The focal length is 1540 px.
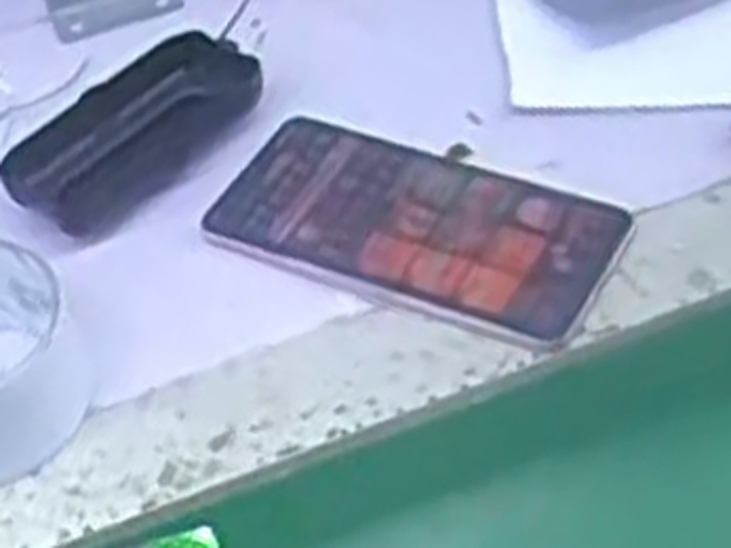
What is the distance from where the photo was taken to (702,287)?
0.56 m

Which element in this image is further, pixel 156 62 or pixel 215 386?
pixel 156 62

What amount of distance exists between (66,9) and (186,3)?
56mm

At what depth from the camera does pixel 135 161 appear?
2.083 ft

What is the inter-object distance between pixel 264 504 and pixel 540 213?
0.543ft

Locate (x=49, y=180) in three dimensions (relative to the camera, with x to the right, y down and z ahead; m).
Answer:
(-0.126, -0.038, 0.620)

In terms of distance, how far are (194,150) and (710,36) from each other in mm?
232

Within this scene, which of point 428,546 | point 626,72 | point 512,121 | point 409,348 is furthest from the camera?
point 626,72

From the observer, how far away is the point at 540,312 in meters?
0.55

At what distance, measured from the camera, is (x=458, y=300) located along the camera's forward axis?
1.861 ft

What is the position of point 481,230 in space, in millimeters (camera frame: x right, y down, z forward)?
(45, -17, 592)

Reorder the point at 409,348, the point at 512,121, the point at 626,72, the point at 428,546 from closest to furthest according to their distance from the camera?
the point at 428,546, the point at 409,348, the point at 512,121, the point at 626,72

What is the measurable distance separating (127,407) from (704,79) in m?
0.32

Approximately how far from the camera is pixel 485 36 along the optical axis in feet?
2.30

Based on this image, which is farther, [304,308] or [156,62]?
[156,62]

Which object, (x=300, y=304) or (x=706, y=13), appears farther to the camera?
(x=706, y=13)

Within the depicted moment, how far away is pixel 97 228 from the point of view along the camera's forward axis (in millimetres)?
621

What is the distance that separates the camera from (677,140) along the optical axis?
1.984 feet

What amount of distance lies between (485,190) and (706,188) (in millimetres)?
86

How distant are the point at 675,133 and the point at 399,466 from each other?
0.19m

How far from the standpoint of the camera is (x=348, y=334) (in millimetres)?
559

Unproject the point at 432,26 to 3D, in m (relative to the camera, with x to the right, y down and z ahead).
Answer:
(0.031, -0.115, 0.710)

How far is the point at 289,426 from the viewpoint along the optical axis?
1.760 feet
